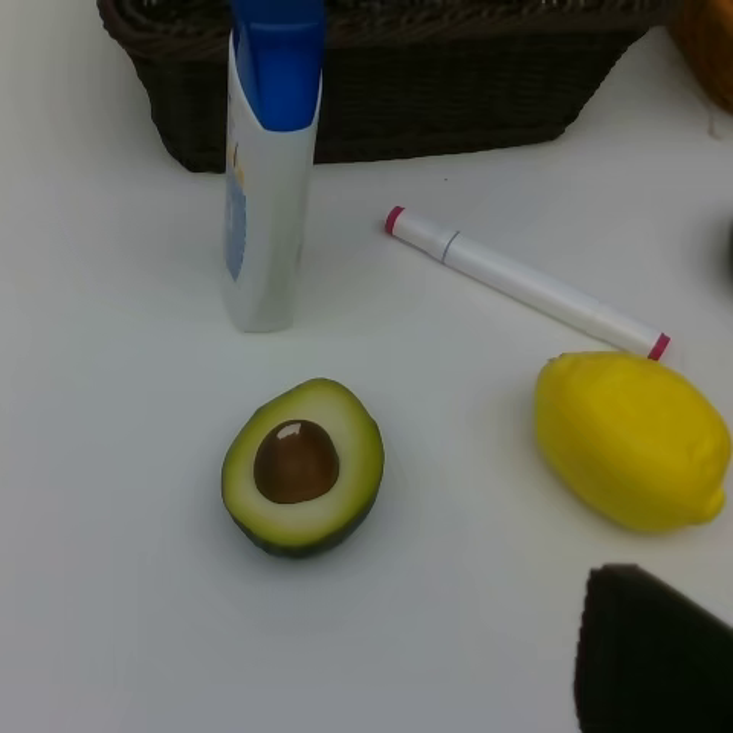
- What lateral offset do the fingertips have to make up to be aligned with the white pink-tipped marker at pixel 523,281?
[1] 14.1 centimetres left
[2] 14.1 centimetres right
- [2] 14.1 centimetres right
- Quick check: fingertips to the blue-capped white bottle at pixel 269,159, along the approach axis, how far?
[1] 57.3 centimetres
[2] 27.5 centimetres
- [2] 27.5 centimetres
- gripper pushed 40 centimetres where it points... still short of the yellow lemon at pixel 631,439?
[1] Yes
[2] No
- [2] No
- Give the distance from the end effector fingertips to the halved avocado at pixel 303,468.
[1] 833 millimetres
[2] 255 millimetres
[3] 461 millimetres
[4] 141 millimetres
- [2] 255 millimetres
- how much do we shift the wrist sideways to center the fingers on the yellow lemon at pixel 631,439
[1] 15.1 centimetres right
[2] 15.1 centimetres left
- [1] 15.1 centimetres right
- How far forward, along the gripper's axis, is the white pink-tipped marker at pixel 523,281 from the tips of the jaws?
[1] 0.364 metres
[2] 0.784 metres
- [1] 0.364 metres
